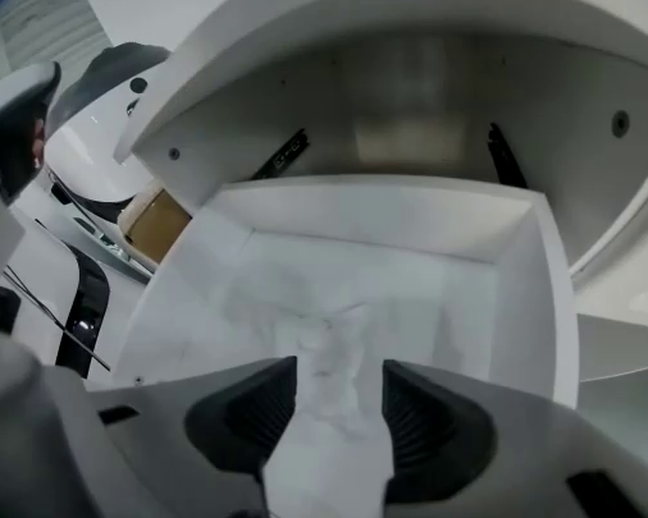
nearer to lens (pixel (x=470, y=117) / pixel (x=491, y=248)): pixel (x=491, y=248)
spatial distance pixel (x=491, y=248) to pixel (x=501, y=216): 40 millimeters
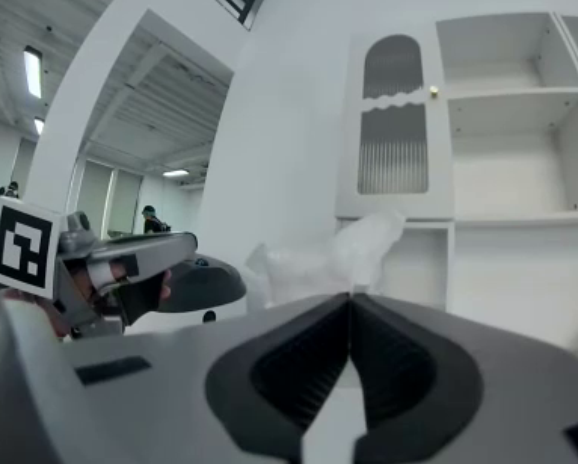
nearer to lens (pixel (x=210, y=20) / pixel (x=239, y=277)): pixel (x=239, y=277)
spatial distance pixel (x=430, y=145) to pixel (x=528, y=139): 432 millimeters
